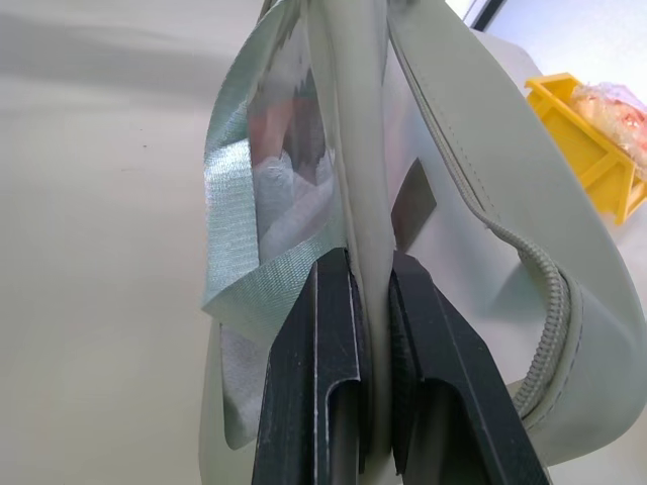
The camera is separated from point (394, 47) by 11.9 cm.
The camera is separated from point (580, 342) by 7.2 cm.
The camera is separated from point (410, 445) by 6.2 cm.
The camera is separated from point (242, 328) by 12.5 cm.
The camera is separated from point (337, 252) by 8.1 cm.
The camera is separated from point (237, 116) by 18.9 cm.
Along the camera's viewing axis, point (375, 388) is 6.7 cm out.
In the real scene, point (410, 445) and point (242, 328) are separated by 7.4 cm, point to point.
